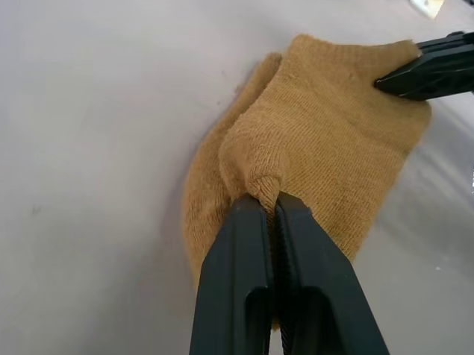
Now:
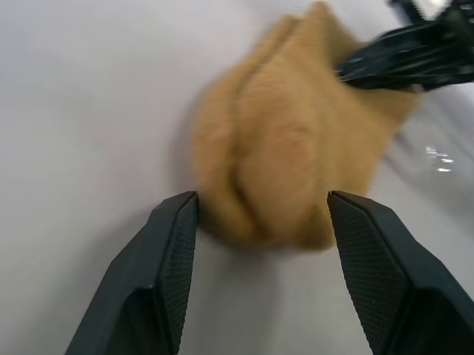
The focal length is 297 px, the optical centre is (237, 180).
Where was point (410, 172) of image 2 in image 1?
[393, 204]
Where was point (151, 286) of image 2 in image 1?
on the gripper
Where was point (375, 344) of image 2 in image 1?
on the gripper
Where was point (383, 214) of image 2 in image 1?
on the gripper
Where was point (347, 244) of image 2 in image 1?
on the gripper
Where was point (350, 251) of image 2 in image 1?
on the gripper
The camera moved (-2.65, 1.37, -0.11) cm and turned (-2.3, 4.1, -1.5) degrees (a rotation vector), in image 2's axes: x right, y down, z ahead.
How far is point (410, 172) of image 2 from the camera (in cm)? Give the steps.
Same point in image 1: (393, 204)
Lens distortion: small
Without the rotation = (393, 204) rotated by (2.3, -4.1, 1.5) degrees = (366, 195)
Shift in x = 366 - 410 = -44 px
Pixels from centre = 366 - 237 = 129 px
Depth = (focal length * move right - pixels from centre * move ahead) / shift = (297 * (-2.65) - 129 * (-0.11)) / (-44) = (-787.05 - (-14.19)) / (-44) = -772.86 / (-44) = 17.6 cm
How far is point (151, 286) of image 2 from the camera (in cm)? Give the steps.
Same point in image 1: it moves with the camera, so can't triangulate
Depth: about 5.9 cm
